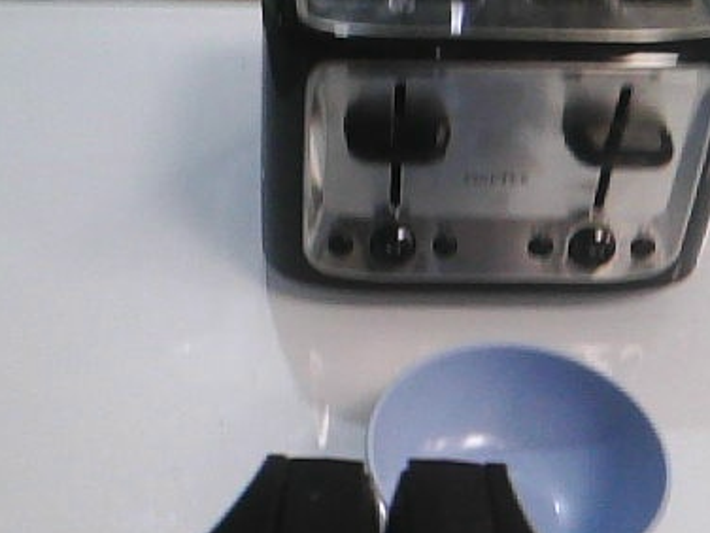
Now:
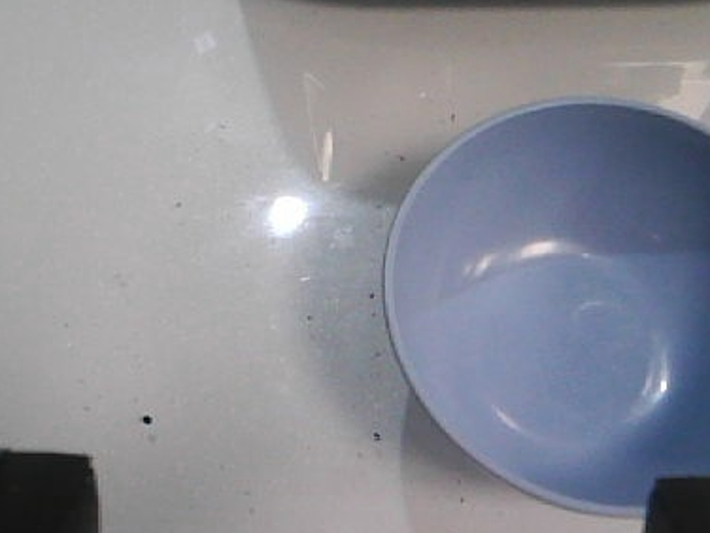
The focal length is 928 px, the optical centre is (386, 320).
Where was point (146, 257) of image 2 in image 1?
[195, 461]
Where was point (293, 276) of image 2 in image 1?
hidden
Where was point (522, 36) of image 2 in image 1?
[464, 325]
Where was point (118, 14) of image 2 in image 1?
[185, 311]
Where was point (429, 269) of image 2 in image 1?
[398, 458]
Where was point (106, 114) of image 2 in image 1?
[173, 371]
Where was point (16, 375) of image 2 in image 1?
out of view
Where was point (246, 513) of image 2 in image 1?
out of view
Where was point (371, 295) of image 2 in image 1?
hidden
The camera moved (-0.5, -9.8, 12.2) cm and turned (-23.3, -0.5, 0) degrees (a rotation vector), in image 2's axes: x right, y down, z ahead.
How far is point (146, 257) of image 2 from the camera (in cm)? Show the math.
In image 1: (195, 461)
Lens distortion: small
Corrected for the turn = (195, 461) rotated by (23.3, 0.5, 0) degrees = (199, 77)
Parallax in y = 77 - 257 = -180 px
Pixels from centre = 77 - 320 = -243 px
Depth = (focal length × move down - pixels from centre × move ahead) / parallax = (928 × (-9.8) - (-243) × 12.2) / (-180) = (-9094.4 - (-2964.6)) / (-180) = -6129.8 / (-180) = 34.1 cm
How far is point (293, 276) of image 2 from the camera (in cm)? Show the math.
In image 1: hidden, so can't triangulate
Depth by eye ≈ 33.6 cm
